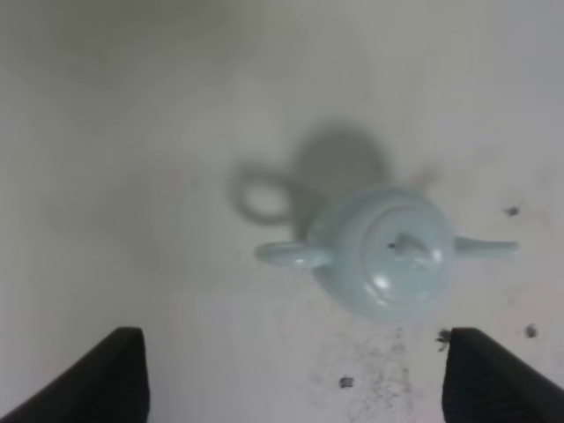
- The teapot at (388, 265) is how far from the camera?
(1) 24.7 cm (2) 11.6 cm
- (1) 24.7 cm
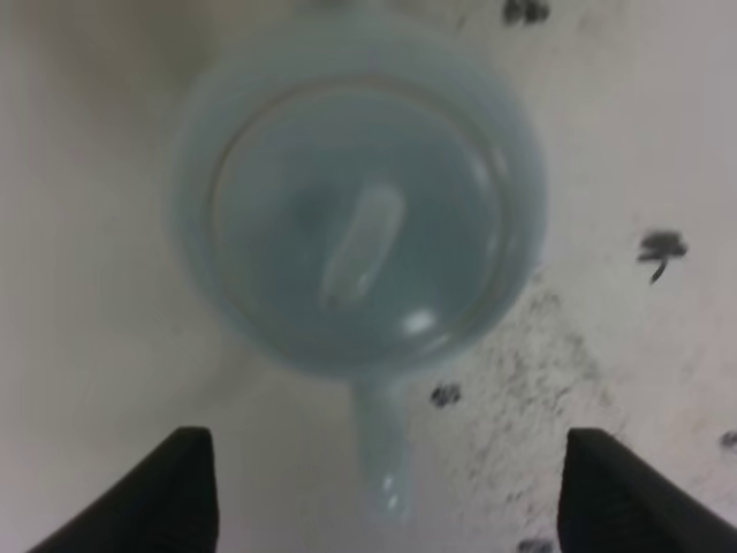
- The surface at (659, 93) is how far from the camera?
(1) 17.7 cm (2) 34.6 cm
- (1) 17.7 cm
